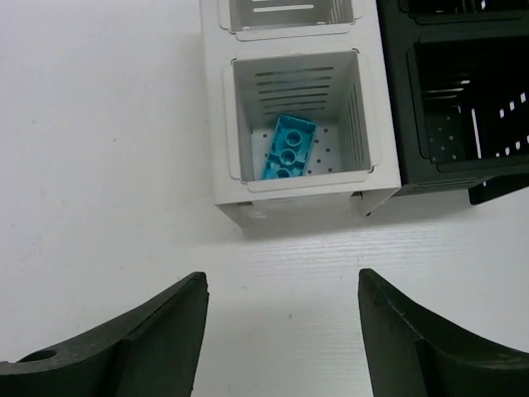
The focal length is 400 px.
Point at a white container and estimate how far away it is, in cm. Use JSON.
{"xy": [293, 68], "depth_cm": 24.6}
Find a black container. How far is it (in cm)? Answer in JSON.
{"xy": [482, 116], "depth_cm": 31.1}
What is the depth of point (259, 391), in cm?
33.5
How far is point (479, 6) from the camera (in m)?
0.297
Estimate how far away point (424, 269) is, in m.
0.351
